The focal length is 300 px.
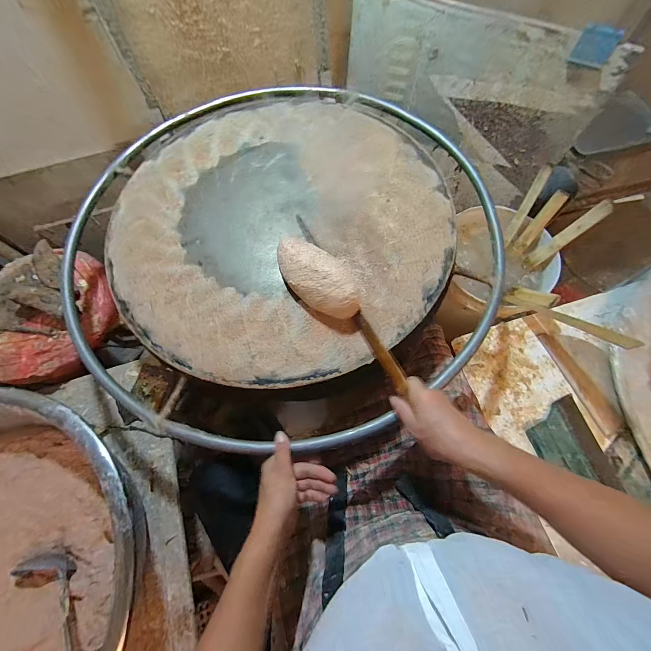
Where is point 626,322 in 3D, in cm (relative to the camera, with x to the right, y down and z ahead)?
(62.8, -0.7, 62.4)

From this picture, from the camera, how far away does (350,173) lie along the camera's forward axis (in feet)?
1.921

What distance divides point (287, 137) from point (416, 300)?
444 mm

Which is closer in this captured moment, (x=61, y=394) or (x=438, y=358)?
(x=438, y=358)

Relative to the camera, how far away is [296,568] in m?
0.469

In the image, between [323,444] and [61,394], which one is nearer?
[323,444]

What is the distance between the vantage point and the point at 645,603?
225 mm

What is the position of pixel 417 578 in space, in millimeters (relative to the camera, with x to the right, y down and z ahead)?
(77, 213, 251)

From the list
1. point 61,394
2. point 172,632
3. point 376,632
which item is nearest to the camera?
point 376,632

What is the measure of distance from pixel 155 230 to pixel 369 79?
0.708 meters

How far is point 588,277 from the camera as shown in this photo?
158.3 cm

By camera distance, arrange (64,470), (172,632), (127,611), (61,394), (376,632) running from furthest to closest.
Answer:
(61,394) > (64,470) > (172,632) > (127,611) > (376,632)

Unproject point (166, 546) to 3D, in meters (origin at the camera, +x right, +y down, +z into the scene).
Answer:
(-0.307, 0.426, 0.576)

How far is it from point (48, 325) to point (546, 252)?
1174 millimetres

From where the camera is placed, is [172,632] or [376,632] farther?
[172,632]

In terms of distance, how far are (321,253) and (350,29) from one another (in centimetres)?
70.1

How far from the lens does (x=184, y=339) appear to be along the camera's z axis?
0.482m

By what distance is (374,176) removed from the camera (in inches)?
22.95

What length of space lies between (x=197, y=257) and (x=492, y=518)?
0.631 metres

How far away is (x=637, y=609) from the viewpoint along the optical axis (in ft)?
0.724

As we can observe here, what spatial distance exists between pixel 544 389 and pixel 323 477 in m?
0.507

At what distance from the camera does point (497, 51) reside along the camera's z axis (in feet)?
2.156

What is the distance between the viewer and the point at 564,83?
2.133 feet
